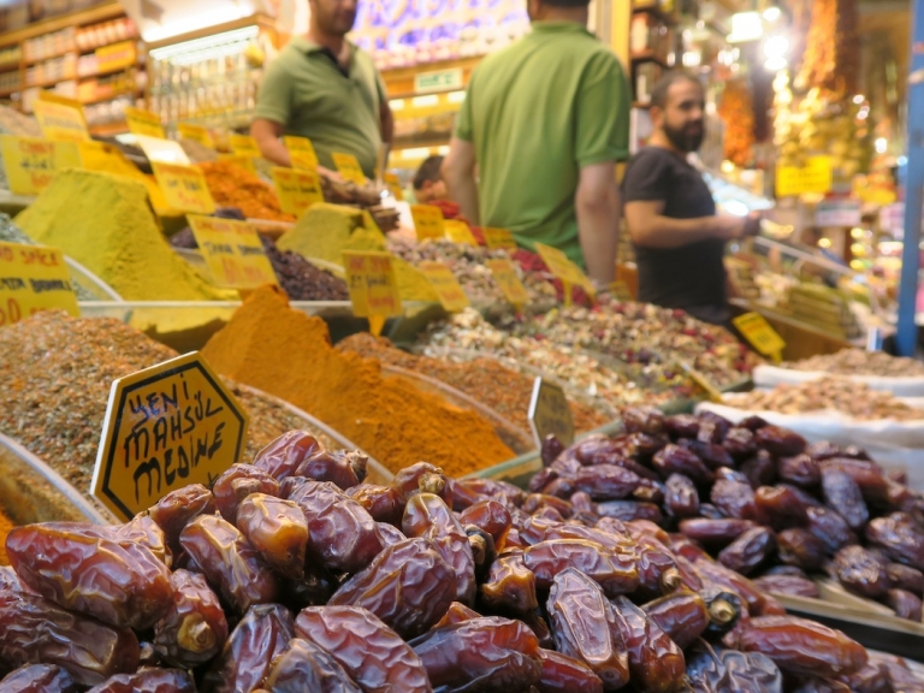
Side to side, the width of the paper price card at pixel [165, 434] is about 105 millimetres.
